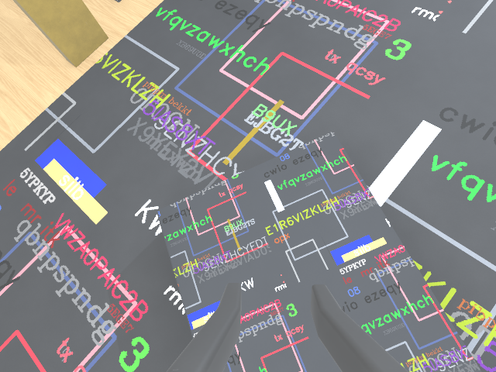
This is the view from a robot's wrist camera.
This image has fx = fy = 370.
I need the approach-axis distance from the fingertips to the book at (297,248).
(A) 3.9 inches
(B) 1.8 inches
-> (A) 3.9 inches
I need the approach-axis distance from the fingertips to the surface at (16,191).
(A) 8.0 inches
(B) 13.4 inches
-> (A) 8.0 inches
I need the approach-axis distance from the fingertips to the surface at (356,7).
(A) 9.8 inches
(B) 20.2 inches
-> (A) 9.8 inches
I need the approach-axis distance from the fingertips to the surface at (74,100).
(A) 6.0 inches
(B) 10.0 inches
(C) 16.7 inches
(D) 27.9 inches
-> (B) 10.0 inches
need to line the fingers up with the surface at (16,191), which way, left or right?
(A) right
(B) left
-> (B) left
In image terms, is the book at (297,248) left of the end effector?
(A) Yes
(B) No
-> (B) No
